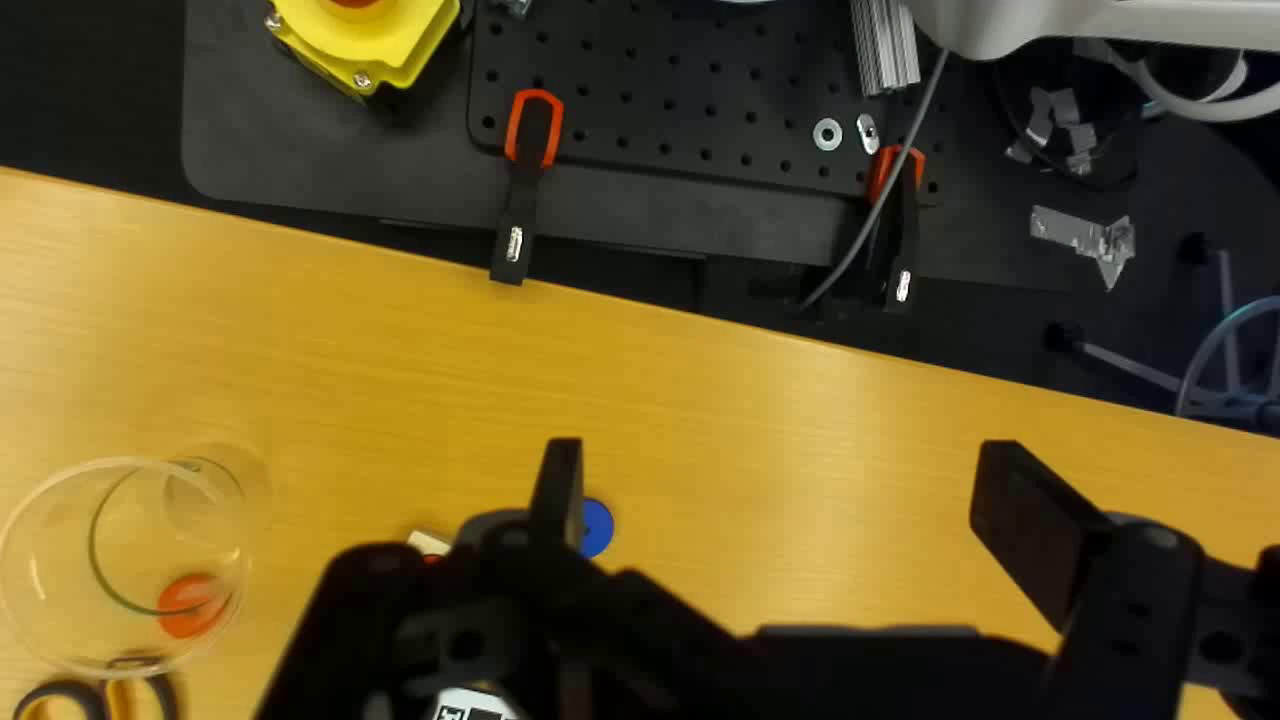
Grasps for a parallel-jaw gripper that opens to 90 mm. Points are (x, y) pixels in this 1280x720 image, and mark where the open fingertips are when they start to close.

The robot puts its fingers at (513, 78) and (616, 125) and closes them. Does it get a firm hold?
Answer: No

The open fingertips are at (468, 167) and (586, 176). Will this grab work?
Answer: Yes

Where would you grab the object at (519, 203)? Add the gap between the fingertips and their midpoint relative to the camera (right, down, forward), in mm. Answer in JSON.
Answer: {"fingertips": [[486, 178], [552, 199]], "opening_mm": 41, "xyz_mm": [-75, -107, 447]}

